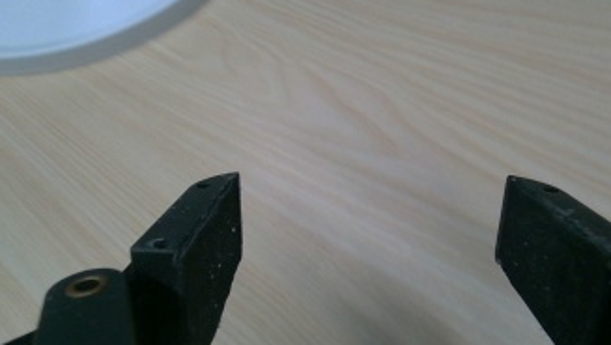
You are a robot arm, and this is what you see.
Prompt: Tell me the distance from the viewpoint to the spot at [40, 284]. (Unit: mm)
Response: Looking through the camera, the spot at [40, 284] is about 161 millimetres away.

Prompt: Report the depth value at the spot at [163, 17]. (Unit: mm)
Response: Along the camera's viewing axis, the spot at [163, 17] is 239 millimetres out.

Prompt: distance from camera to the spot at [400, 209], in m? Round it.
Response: The distance from the camera to the spot at [400, 209] is 0.16 metres.

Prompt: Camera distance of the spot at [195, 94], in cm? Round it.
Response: From the viewpoint of this photo, the spot at [195, 94] is 21 centimetres away.

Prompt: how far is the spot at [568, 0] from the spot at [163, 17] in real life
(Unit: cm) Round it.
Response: Measured point to point, the spot at [163, 17] and the spot at [568, 0] are 23 centimetres apart.

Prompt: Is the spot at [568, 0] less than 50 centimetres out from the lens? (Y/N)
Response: Y

